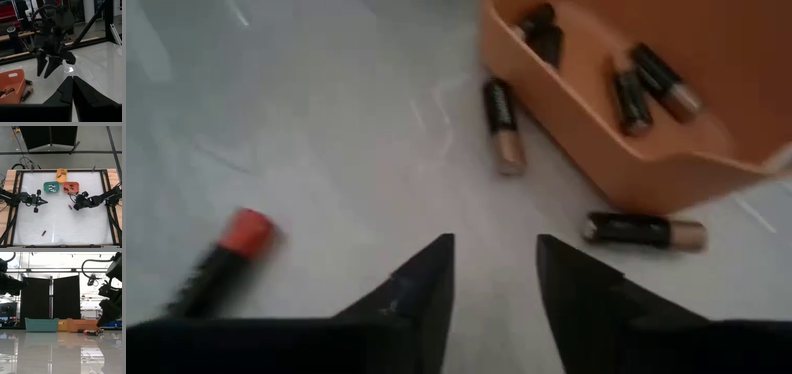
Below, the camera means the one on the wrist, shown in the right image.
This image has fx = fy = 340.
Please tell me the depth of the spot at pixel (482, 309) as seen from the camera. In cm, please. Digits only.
13.1
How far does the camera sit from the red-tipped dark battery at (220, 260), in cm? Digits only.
11.8
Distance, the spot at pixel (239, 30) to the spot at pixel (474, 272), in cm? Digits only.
18.2
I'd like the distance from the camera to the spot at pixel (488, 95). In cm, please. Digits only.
16.7
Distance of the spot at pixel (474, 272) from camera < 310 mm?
yes
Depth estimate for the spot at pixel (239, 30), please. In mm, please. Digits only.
185
